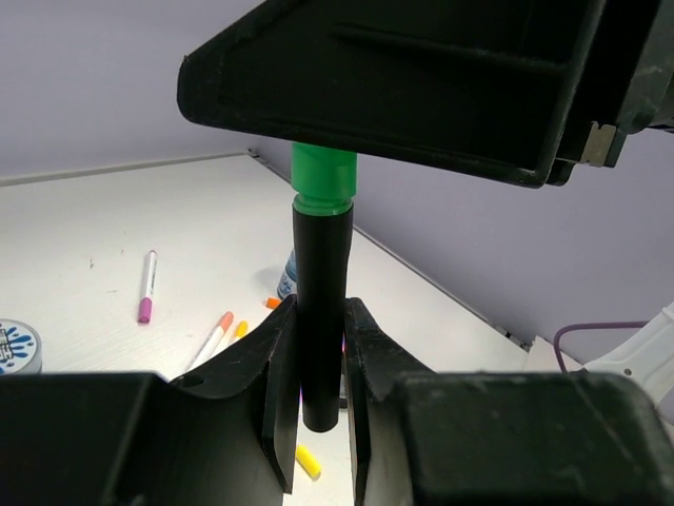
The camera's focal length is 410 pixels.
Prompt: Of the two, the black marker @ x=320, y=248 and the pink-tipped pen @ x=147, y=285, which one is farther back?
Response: The pink-tipped pen

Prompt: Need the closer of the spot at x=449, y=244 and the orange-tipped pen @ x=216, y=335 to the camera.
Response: The orange-tipped pen @ x=216, y=335

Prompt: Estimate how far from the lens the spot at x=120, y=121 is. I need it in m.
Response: Roughly 0.682 meters

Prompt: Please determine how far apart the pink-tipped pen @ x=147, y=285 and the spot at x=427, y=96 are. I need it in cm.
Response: Roughly 48.6 centimeters

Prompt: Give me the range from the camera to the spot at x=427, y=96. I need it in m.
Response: Roughly 0.089 meters

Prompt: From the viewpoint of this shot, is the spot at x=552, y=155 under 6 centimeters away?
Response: No

